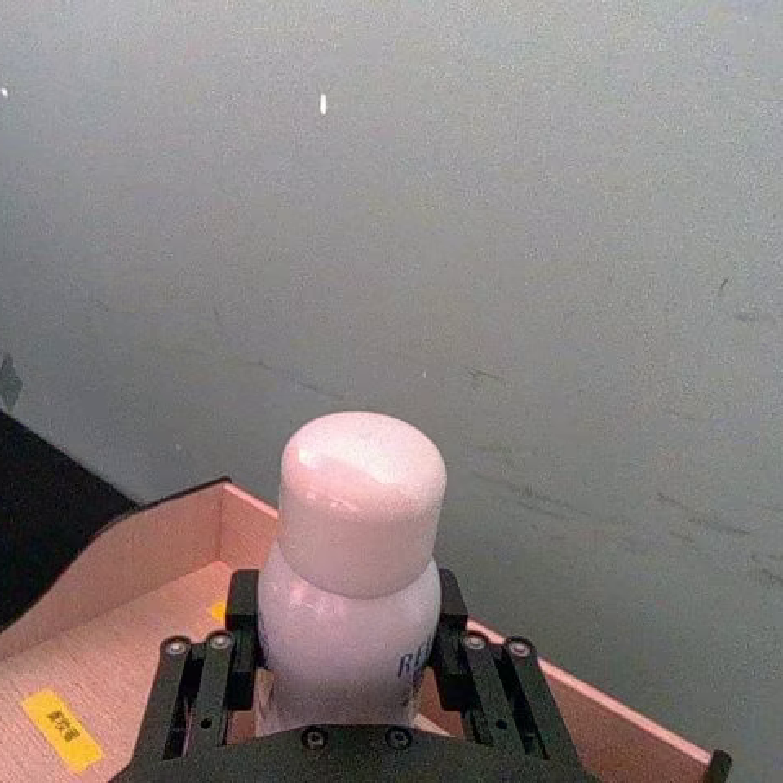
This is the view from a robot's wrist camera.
Query: What's the minimum gripper opening that fits around the round cap, in cm? A rough figure will do.
Result: 3 cm.
Query: Can you tell how far the white bottle is from the camera, in cm? A rough figure will do.
Result: 12 cm.
Query: What's the camera's distance to the round cap, in cm? A rough figure will do.
Result: 12 cm.
